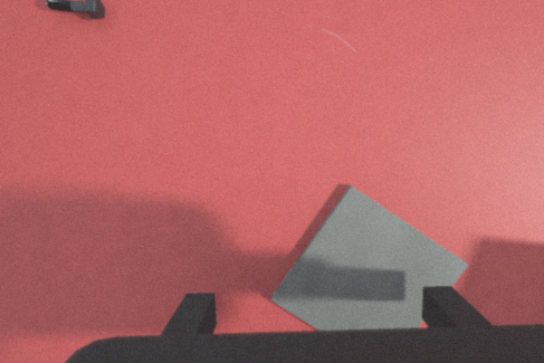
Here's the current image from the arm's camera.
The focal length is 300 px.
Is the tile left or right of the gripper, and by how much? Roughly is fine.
Right: 20 millimetres.
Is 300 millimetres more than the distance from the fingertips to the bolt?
Yes.
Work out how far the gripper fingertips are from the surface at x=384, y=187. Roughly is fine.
52 millimetres.
